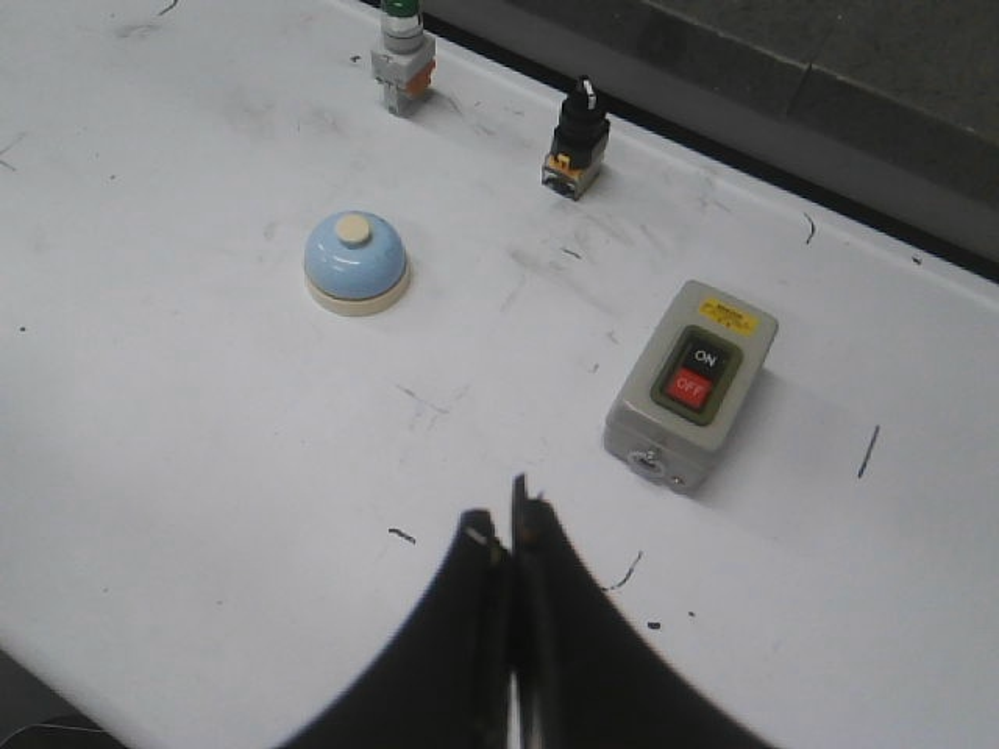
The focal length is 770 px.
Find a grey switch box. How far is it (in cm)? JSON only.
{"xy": [678, 404], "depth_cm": 37.5}
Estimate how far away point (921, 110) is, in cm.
44.0
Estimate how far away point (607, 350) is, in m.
0.454
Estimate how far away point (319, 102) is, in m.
0.547
